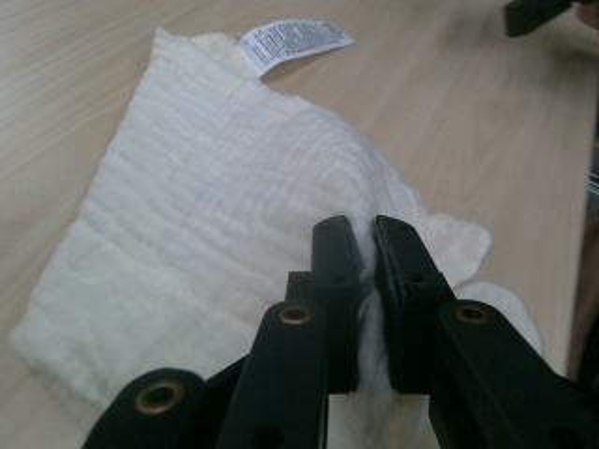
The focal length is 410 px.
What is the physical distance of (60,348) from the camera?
0.14 metres

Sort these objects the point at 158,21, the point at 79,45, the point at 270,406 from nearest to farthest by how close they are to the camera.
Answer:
the point at 270,406, the point at 79,45, the point at 158,21

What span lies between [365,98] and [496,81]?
114mm

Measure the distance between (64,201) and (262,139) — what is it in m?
0.09

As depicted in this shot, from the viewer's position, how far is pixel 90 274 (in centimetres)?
16.2

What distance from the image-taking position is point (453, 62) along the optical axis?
0.30 metres

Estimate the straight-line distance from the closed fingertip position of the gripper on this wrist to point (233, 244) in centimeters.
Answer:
6.0

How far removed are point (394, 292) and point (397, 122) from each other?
0.637 feet

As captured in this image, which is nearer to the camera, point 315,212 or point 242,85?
point 315,212

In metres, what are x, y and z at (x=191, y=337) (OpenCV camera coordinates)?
(-0.034, 0.036, 0.130)

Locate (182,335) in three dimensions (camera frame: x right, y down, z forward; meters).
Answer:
(-0.037, 0.035, 0.131)

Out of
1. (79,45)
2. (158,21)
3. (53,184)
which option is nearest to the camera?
(53,184)

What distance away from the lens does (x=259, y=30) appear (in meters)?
0.27

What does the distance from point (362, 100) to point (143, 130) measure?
13.4 centimetres

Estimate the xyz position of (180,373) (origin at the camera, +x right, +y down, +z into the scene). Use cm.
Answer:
(-1.7, 2.1, 5.9)

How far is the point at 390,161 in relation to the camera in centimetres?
23.4

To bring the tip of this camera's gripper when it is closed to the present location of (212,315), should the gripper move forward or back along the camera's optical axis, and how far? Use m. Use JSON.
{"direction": "forward", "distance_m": 0.024}

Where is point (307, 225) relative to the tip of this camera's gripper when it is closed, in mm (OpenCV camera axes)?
(-13, -7, 29)

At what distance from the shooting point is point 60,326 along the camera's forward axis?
14.4 centimetres

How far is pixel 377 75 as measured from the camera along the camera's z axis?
0.28 meters

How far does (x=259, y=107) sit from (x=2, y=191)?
0.404ft

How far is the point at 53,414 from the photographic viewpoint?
0.14 m

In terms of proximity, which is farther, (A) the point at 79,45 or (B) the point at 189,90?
(A) the point at 79,45

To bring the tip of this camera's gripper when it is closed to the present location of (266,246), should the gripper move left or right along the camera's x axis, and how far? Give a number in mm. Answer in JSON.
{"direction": "left", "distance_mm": 28}

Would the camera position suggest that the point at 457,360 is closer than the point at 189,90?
Yes

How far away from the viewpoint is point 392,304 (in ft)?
0.27

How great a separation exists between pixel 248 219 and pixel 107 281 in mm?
58
